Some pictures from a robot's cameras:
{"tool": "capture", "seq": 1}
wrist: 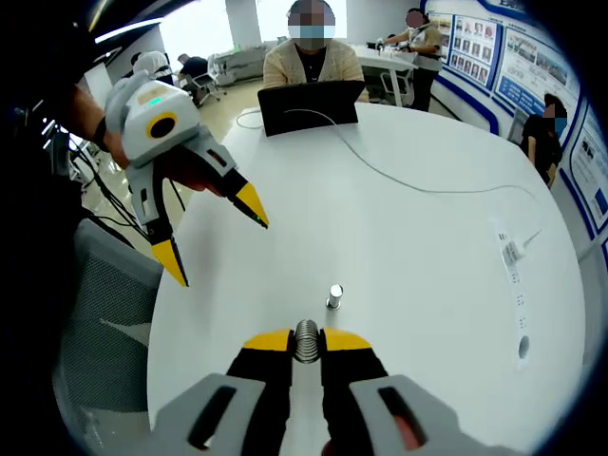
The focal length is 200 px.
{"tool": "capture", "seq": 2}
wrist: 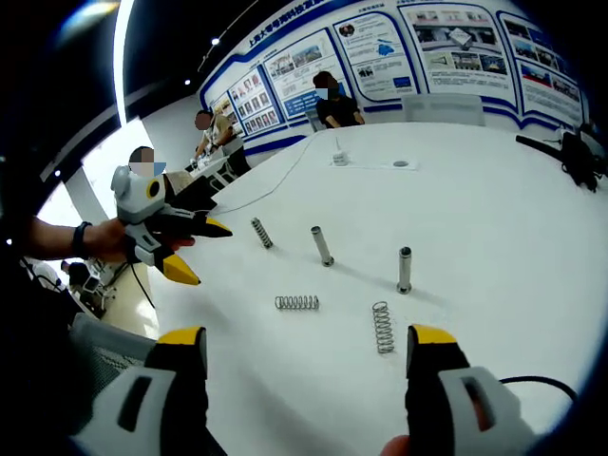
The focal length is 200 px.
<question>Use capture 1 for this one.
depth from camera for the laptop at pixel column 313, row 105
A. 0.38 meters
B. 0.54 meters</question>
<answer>A</answer>
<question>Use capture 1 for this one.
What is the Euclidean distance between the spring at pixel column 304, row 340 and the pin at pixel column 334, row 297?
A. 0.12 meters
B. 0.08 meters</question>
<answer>B</answer>
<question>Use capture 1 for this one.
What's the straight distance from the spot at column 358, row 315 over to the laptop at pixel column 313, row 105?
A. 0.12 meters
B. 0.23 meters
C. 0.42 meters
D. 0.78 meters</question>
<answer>C</answer>
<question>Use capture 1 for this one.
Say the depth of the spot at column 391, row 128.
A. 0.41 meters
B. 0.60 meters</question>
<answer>A</answer>
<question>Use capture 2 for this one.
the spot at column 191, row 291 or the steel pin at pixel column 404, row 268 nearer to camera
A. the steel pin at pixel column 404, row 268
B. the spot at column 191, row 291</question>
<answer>A</answer>
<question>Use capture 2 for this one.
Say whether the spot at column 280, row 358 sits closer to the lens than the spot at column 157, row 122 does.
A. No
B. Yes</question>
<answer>B</answer>
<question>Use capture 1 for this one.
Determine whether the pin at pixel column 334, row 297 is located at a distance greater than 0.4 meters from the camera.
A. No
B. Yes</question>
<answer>A</answer>
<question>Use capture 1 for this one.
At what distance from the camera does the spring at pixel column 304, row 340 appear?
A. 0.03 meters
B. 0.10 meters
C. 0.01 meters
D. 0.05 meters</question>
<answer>B</answer>
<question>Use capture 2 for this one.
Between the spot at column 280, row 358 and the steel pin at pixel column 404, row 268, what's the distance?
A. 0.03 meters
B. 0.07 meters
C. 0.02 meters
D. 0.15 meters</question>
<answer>D</answer>
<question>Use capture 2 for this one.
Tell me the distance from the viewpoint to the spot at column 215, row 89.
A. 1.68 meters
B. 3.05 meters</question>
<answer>B</answer>
